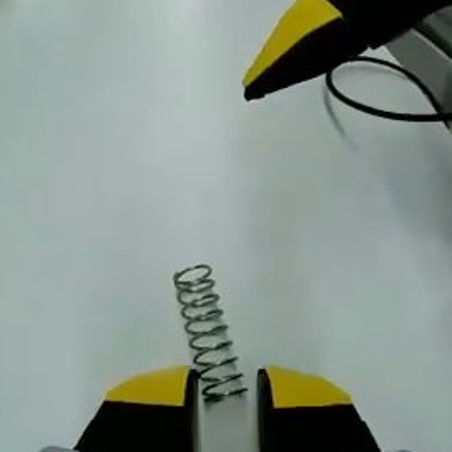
estimated width of the spring: 1.7 centimeters
distance camera to the spring: 13.2 centimeters
